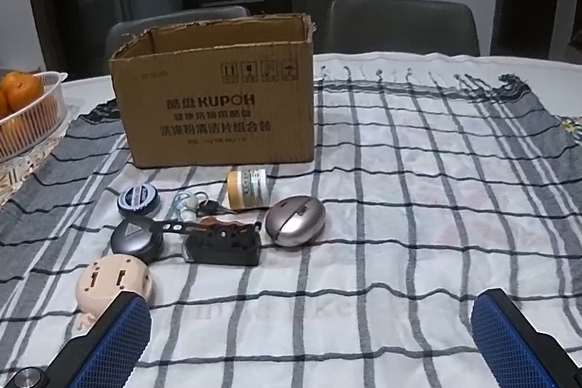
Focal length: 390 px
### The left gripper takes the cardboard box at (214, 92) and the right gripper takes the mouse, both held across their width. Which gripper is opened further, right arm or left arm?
left arm

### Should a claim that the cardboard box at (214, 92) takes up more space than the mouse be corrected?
no

